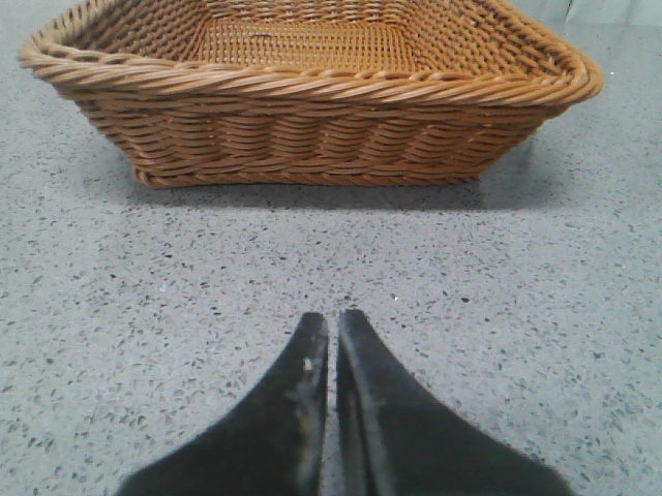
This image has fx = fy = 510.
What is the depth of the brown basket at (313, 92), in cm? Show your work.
Real size ≈ 20.9 cm
Edges: (60, 93), (596, 93)
Size in pixels = 596 - 60 = 536 px
Distance = focal length · real size / size in pixels = 510 · 20.9 / 536 = 19.9 cm
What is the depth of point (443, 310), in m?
0.187
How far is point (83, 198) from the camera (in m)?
0.232
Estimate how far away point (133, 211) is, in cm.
22.6
